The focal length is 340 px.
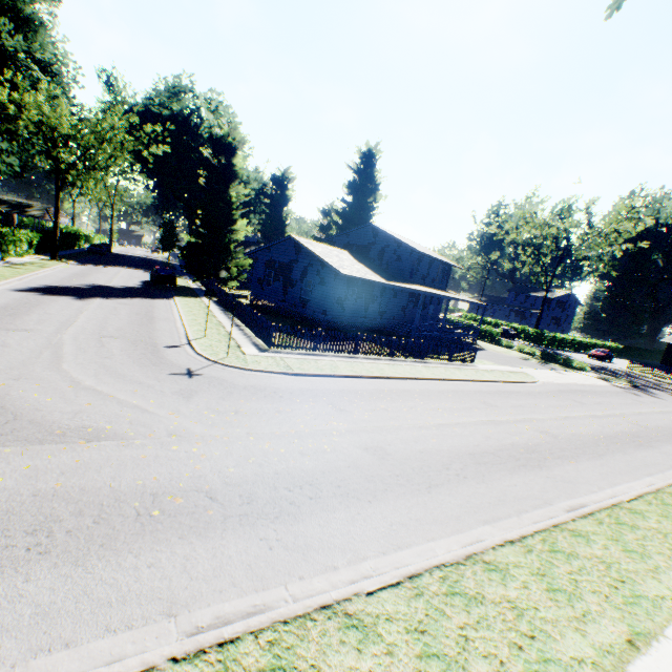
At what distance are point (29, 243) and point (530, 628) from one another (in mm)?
44761

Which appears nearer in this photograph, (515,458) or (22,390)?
(22,390)

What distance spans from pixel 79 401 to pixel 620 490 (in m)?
14.3

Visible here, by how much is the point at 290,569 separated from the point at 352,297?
940 inches

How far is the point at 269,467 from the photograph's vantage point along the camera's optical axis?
700 cm

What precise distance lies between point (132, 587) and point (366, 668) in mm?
2890

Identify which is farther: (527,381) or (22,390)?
(527,381)

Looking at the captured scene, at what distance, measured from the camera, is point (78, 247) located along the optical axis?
56219 millimetres

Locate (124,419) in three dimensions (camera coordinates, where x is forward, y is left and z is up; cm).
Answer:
(766, 483, -190)

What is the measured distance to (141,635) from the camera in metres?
3.61

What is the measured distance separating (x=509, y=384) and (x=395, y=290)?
1496 centimetres

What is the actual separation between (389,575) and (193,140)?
208ft

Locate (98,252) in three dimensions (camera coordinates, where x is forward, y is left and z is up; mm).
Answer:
(50031, 35413, 12430)

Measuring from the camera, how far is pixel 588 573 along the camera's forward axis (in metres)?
5.71

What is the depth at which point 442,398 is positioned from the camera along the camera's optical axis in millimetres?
14344

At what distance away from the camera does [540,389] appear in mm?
20406

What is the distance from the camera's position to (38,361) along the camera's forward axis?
9.73 meters

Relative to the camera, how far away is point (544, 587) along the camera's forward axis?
5.23 m

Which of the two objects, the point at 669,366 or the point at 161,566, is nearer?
the point at 161,566

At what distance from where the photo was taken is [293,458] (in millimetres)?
7523

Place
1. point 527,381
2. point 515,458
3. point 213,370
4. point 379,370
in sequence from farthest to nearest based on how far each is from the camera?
point 527,381 > point 379,370 > point 213,370 > point 515,458

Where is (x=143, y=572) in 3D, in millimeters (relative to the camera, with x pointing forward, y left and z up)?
(4285, 2457, -3020)

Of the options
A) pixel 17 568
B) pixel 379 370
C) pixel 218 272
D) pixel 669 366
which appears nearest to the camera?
pixel 17 568
